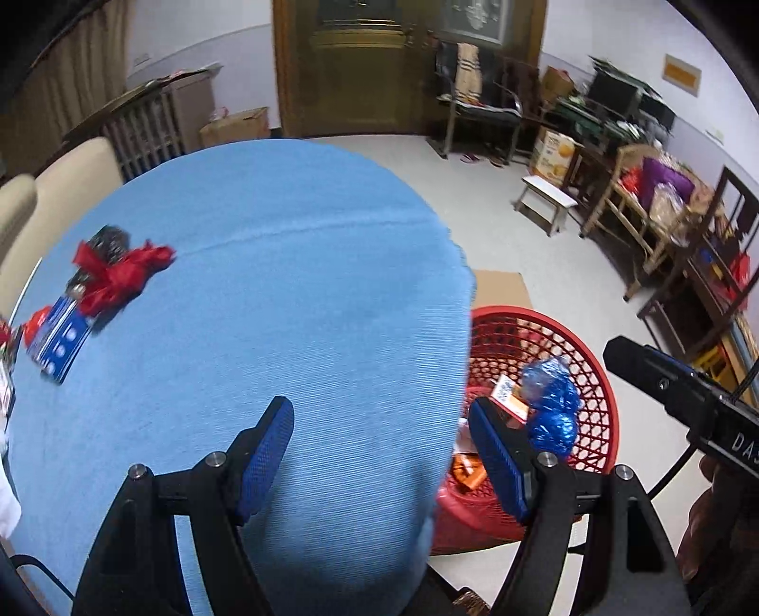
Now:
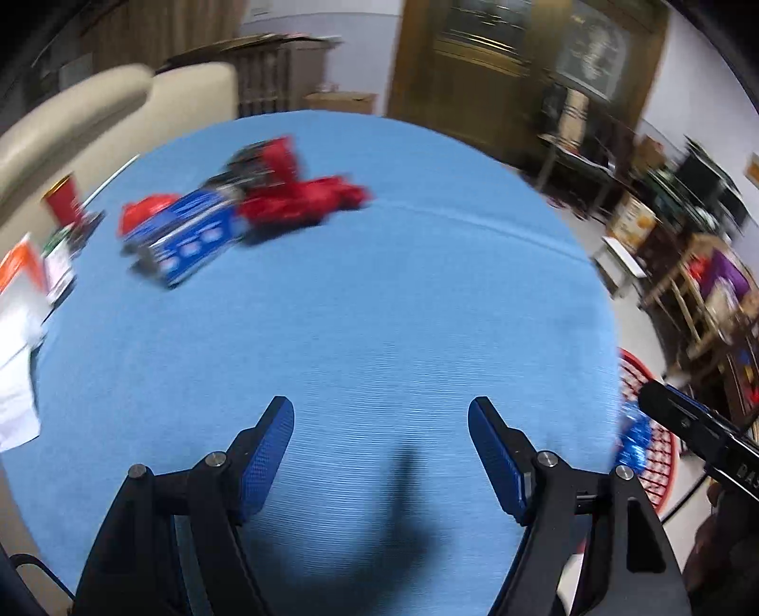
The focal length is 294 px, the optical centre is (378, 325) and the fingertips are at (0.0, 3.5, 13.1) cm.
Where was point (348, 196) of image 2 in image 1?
[154, 260]
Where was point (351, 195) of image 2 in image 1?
[156, 258]
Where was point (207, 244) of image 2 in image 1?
[70, 343]
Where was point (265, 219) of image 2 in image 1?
[96, 309]
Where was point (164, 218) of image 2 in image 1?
[43, 330]
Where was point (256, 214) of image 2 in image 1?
[89, 308]
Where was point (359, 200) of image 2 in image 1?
[166, 258]
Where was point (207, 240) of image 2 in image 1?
[69, 339]
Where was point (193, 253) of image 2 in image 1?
[63, 354]
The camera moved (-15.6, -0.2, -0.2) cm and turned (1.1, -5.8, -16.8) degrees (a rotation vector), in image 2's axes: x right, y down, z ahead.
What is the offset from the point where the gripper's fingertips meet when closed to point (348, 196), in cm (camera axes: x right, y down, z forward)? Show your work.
In image 1: (154, 260)
Lens distortion: too large to triangulate
Depth by eye: about 26.7 cm
Right of the camera: about -2.9 cm
Down from the camera: about -12.7 cm
Offset = (right, down, depth) - fingertips = (-2.9, -12.7, 26.7) - (0.0, 3.5, 13.1) = (-2.9, -16.2, 13.6) cm
Between the fingers? no
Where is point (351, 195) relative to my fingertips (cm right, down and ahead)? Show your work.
In image 1: (156, 258)
Lens distortion: too large to triangulate
Depth by eye: about 26.8 cm
Right of the camera: about -2.7 cm
Down from the camera: about -12.9 cm
Offset = (right, down, depth) - fingertips = (-2.7, -12.9, 26.8) - (0.0, 3.5, 13.1) = (-2.7, -16.4, 13.7) cm
Between the fingers? no
